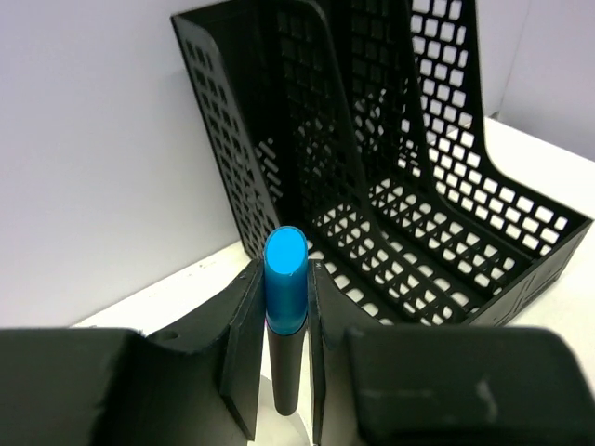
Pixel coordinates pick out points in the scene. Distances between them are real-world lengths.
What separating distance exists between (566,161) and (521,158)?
2.40 inches

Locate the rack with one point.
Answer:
(418, 186)

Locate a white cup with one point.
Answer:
[279,423]

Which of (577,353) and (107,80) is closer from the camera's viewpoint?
(107,80)

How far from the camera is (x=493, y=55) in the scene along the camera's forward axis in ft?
1.822

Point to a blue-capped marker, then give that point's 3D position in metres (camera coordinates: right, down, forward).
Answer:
(285,279), at (-0.005, 0.018, 0.125)

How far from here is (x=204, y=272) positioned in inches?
17.45

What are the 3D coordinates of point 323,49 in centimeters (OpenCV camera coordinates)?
(1.7, -13.4, 27.2)

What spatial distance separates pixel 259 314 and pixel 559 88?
2.162 feet

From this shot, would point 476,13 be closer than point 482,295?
Yes

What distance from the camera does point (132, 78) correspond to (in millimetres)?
307

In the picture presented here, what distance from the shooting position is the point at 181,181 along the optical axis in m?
0.386

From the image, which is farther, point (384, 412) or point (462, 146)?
point (462, 146)

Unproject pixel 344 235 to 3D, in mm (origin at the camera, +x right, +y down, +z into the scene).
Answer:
(48, 8, 394)

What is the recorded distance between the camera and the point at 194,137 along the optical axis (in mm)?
367

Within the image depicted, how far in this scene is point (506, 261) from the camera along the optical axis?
399 mm

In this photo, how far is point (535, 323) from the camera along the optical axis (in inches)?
13.82

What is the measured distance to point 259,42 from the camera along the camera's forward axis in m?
0.320

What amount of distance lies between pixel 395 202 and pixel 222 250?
23.2 centimetres
